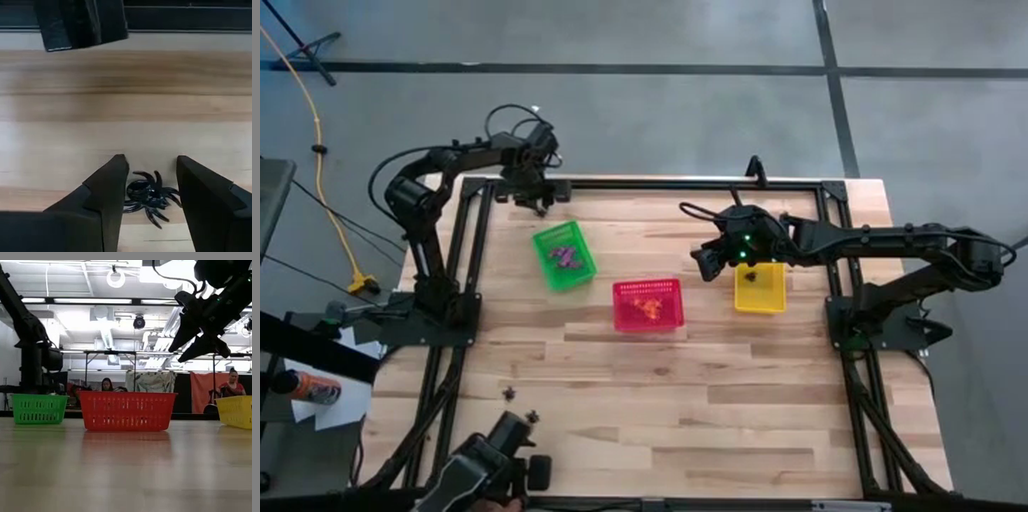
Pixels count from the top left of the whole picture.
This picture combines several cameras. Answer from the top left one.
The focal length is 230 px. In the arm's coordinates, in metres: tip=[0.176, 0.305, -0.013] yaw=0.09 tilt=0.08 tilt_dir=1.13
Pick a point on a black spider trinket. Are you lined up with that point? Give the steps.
Black spider trinket: at (148, 197)
Spot straight below the gripper: (154, 167)
Offset right in the image ≈ -0.003 m
Offset up in the image ≈ -0.013 m
Image right, in the arm's axes = (cos(yaw), sin(yaw)) = (cos(0.09), sin(0.09)) = (0.996, 0.090)
Image up, in the arm's axes = (-sin(yaw), cos(yaw)) = (-0.090, 0.996)
Move = offset right * image right + offset up * image up = -0.003 * (0.996, 0.090) + (-0.013) * (-0.090, 0.996) = (-0.002, -0.013) m
Goal = tip + move = (0.176, 0.305) + (-0.002, -0.013) = (0.174, 0.292) m
Length of the move = sqrt((-0.002)^2 + (-0.013)^2) = 0.013 m
Lined up (within 0.02 m)? 0.013 < 0.02, so yes
